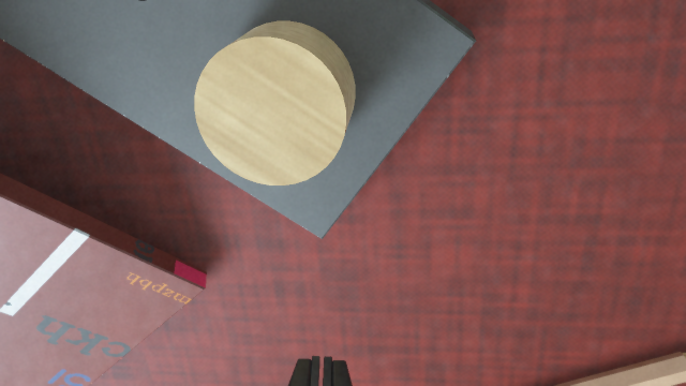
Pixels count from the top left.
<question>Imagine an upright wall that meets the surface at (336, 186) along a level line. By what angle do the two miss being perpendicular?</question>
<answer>0 degrees</answer>
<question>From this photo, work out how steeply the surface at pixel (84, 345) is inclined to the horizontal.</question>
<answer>21 degrees</answer>
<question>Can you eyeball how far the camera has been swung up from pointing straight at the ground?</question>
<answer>28 degrees</answer>
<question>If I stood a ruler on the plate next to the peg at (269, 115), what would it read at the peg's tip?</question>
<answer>0.020 meters</answer>
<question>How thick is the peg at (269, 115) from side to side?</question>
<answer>0.034 meters</answer>
